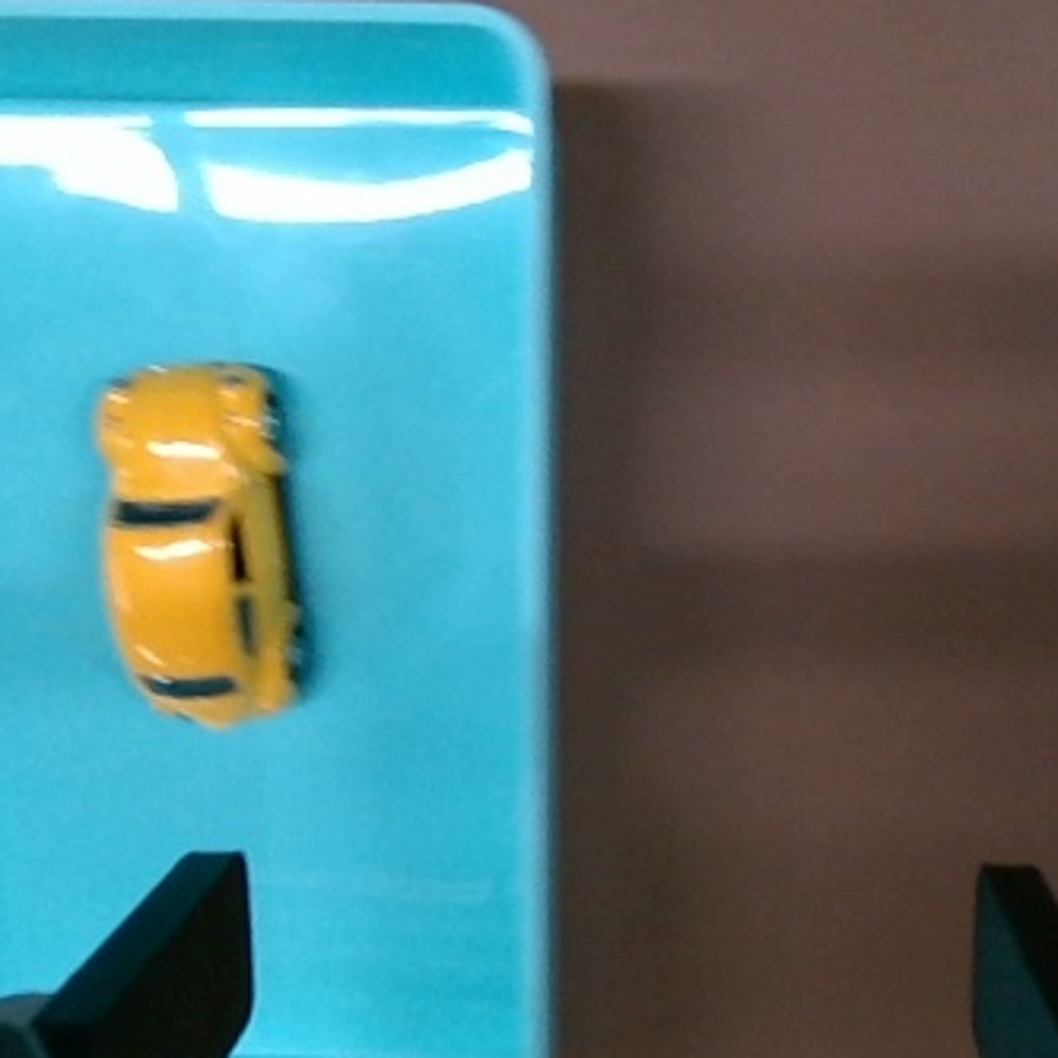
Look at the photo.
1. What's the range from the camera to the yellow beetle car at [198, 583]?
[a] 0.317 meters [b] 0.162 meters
[a]
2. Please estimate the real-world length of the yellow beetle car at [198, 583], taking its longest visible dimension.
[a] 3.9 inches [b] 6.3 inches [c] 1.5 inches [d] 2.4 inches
[a]
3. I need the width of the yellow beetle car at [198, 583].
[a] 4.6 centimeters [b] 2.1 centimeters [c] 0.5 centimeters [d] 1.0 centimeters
[a]
